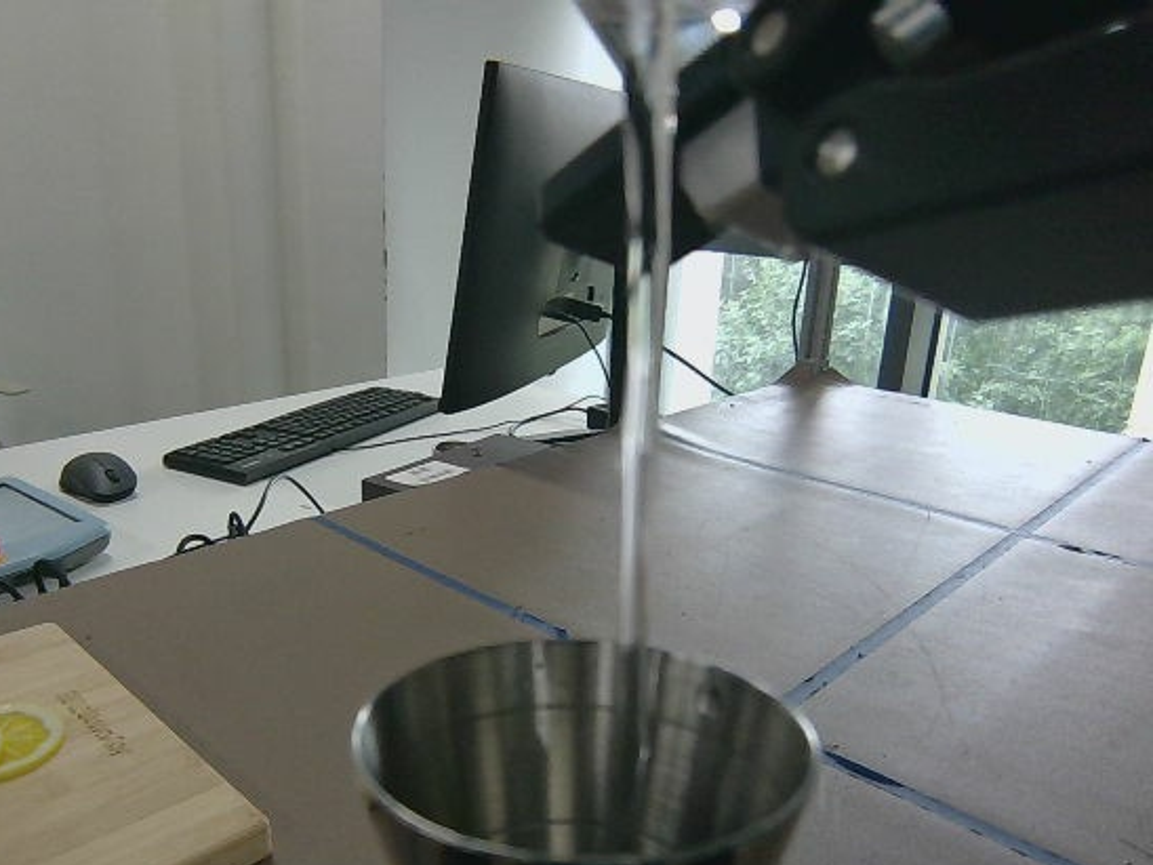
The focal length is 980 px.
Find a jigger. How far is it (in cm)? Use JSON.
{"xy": [585, 805], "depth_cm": 20.1}
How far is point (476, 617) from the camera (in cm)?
61.8
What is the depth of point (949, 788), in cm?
46.2
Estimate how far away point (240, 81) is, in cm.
244.4
